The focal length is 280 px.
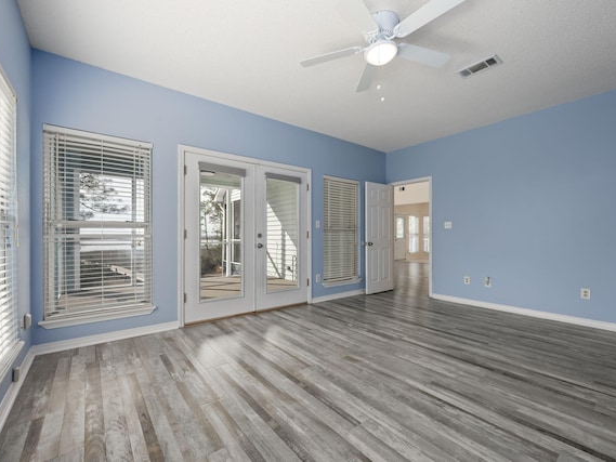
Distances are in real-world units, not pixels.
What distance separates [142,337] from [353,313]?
8.58 feet

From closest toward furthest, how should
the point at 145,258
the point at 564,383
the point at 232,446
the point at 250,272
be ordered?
the point at 232,446
the point at 564,383
the point at 145,258
the point at 250,272

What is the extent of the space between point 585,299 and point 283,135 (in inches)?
176

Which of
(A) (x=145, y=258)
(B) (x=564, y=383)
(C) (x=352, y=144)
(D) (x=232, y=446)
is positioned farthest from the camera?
(C) (x=352, y=144)

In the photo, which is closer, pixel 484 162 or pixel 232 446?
pixel 232 446

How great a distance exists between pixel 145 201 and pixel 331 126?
287 centimetres

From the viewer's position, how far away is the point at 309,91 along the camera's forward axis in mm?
3309

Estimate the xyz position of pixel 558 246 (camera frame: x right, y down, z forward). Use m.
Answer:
(3.28, 0.20, 3.84)

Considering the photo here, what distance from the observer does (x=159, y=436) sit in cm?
150

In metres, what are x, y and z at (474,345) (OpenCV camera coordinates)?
(1.64, 1.14, 2.86)

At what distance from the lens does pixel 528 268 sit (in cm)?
408

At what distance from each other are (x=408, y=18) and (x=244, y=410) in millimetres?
2801

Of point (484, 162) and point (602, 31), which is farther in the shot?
point (484, 162)

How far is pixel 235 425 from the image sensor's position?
1599mm

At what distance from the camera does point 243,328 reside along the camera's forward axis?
10.7 feet

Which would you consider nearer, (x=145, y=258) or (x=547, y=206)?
(x=145, y=258)

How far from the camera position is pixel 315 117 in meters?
4.07

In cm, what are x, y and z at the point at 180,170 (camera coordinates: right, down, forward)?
(-150, -71, 323)

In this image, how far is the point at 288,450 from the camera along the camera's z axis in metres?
1.42

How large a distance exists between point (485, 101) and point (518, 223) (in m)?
1.80

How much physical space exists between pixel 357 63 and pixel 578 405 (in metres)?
3.17

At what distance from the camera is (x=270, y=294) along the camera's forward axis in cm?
404

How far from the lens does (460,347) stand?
2794 mm
